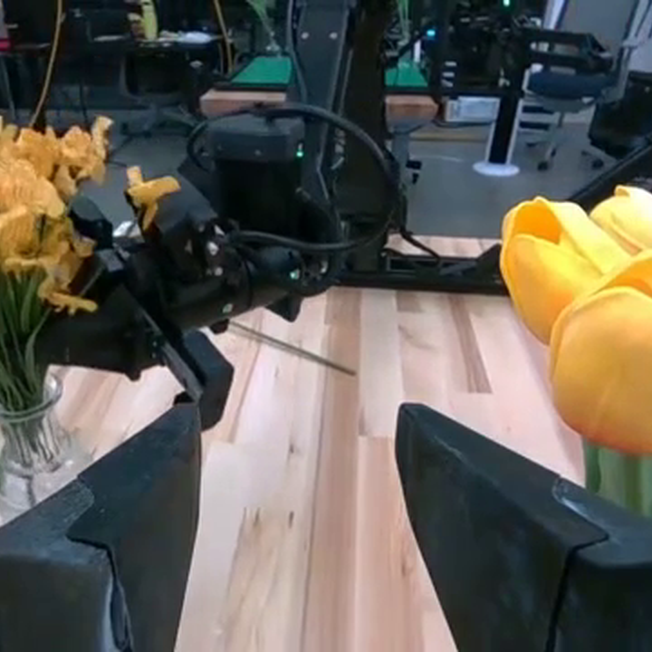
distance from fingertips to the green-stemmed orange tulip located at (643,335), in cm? 6.3 centimeters
